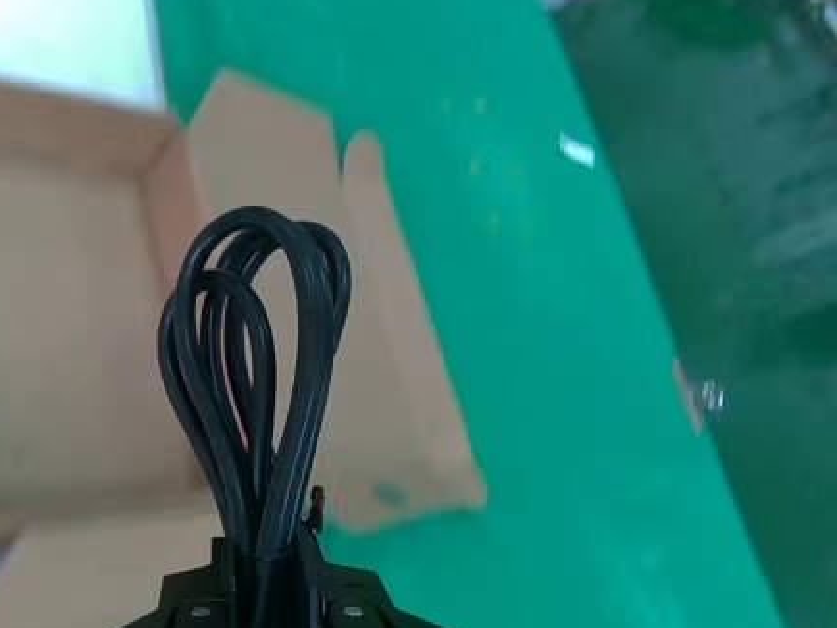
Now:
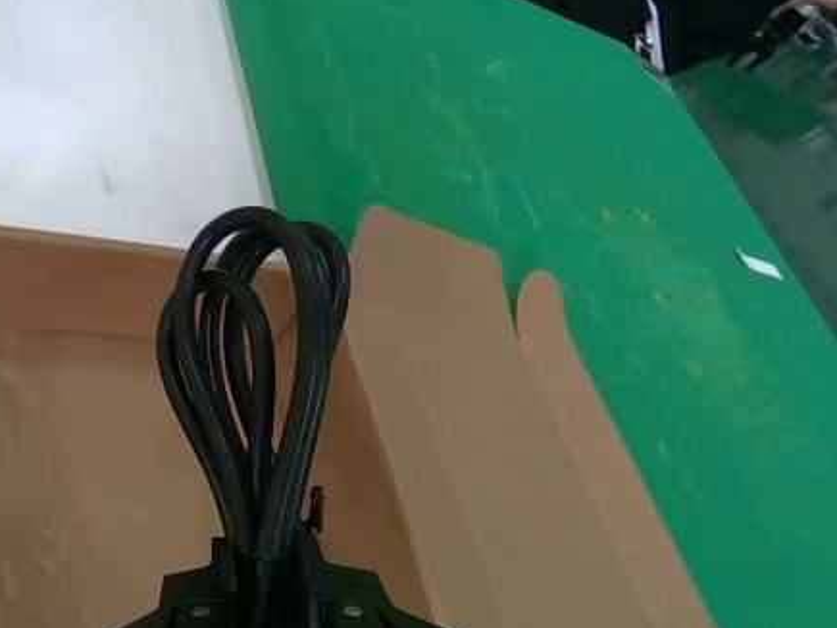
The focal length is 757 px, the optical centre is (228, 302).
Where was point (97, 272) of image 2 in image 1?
[17, 105]
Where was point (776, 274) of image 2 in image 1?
[588, 161]
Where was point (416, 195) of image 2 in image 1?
[279, 70]
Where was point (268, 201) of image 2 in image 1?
[157, 67]
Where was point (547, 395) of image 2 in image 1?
[357, 225]
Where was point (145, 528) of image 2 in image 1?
[46, 278]
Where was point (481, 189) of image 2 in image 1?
[337, 69]
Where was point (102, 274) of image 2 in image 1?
[21, 106]
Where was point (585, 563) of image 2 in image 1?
[358, 333]
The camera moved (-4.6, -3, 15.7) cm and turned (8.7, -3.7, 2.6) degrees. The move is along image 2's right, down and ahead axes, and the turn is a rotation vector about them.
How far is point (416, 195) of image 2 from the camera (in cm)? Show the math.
Match in image 1: (279, 70)
Lens distortion: small
Without the rotation = (279, 70) rotated by (-8.7, 3.7, -2.6) degrees = (318, 187)
Disparity in x = 318 − 416 = -98 px
Pixels from centre = 318 − 228 = 90 px
Depth = (focal length × move right − pixels from centre × move ahead) ÷ disparity = (757 × (-4.6) − 90 × 15.7) ÷ (-98) = (-3482.2 − 1413) ÷ (-98) = -4895.2 ÷ (-98) = 50.0 cm
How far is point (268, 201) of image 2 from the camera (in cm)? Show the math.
Match in image 1: (157, 67)
Lens distortion: small
Without the rotation = (157, 67) rotated by (-8.7, 3.7, -2.6) degrees = (200, 191)
Disparity in x = 200 − 268 = -68 px
Pixels from centre = 200 − 228 = -28 px
Depth = (focal length × move right − pixels from centre × move ahead) ÷ disparity = (757 × (-4.6) − (-28) × 15.7) ÷ (-68) = (-3482.2 − (-439.6)) ÷ (-68) = -3042.6 ÷ (-68) = 44.7 cm
